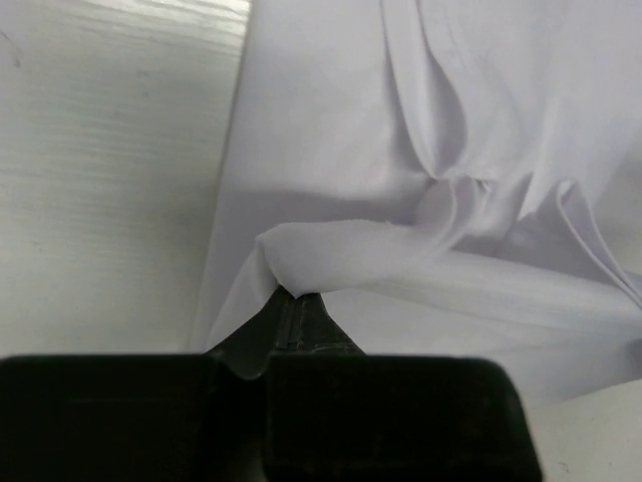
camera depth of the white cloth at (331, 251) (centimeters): 16
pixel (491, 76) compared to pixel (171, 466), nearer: pixel (171, 466)
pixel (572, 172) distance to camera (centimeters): 23
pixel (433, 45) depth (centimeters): 18
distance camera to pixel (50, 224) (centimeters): 17
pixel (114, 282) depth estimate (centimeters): 19
